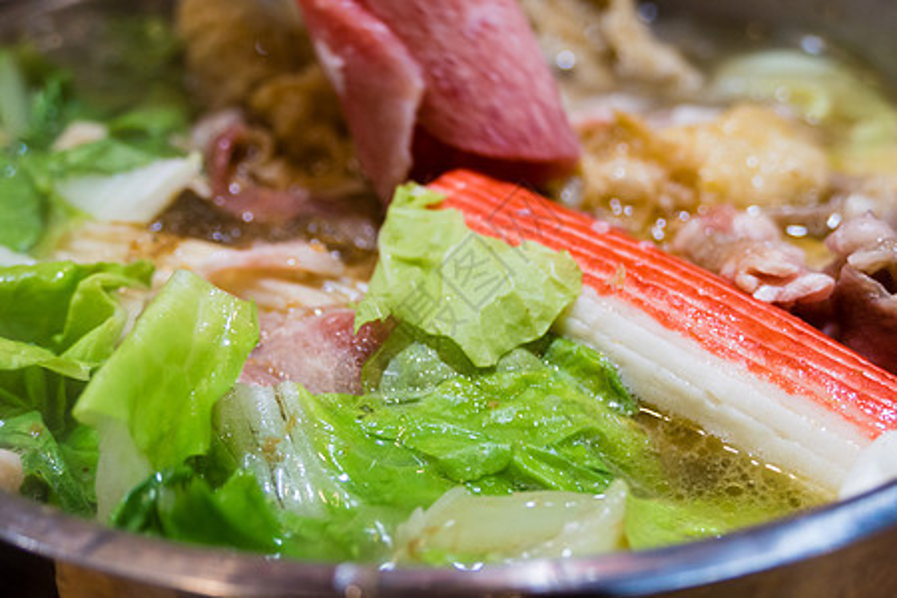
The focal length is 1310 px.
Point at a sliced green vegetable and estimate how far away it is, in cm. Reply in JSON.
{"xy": [513, 527], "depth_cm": 21.0}
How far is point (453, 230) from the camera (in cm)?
27.2
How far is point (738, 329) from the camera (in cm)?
24.5
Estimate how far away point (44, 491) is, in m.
0.226
